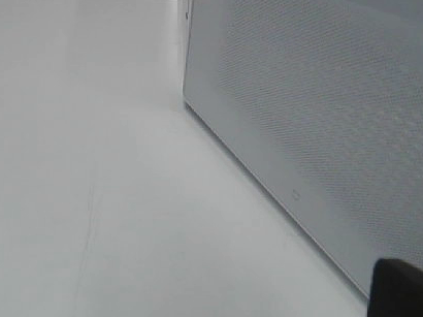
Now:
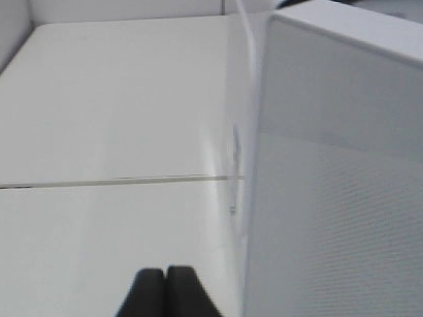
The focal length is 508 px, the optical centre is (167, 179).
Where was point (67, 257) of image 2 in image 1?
[58, 40]
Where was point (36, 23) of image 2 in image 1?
out of view
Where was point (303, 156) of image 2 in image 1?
out of view
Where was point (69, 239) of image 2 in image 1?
[59, 28]
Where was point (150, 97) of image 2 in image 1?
out of view
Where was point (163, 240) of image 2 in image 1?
[132, 35]
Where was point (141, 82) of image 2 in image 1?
out of view
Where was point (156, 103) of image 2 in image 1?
out of view
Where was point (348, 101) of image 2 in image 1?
out of view
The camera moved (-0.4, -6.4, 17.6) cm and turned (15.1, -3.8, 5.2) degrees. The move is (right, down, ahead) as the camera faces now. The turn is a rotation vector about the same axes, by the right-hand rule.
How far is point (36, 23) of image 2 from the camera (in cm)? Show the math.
Same point in image 1: out of view, so can't triangulate
Depth ≈ 112.6 cm
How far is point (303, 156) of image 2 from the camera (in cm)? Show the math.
Same point in image 1: out of view, so can't triangulate
Depth ≈ 24.3 cm
